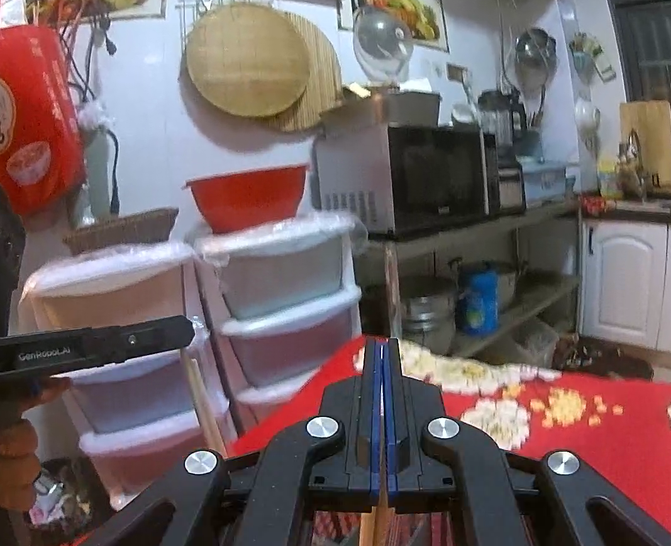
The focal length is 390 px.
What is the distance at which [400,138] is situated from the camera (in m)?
0.865

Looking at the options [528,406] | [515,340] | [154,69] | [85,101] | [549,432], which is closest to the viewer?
[549,432]

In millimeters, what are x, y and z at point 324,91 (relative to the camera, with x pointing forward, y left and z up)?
(1099, 43, 557)

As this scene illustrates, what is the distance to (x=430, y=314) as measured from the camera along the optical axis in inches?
38.22

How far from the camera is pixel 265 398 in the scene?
0.782 metres

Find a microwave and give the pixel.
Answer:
(415, 176)

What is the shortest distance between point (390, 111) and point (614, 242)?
1.216 meters

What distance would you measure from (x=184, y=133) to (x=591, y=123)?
1.886 m

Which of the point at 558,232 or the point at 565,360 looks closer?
the point at 565,360

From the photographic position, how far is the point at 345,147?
0.985 metres

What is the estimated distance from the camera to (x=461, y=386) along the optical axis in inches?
23.08

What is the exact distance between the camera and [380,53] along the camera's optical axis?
3.814 ft

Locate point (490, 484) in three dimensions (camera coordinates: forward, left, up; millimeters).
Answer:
(60, -27, -40)

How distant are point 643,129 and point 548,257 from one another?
0.925 meters

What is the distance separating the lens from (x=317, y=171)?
1142 millimetres

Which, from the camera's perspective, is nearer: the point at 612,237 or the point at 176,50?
the point at 176,50

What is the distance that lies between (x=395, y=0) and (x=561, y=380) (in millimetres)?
1430

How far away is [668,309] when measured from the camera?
3.896 feet
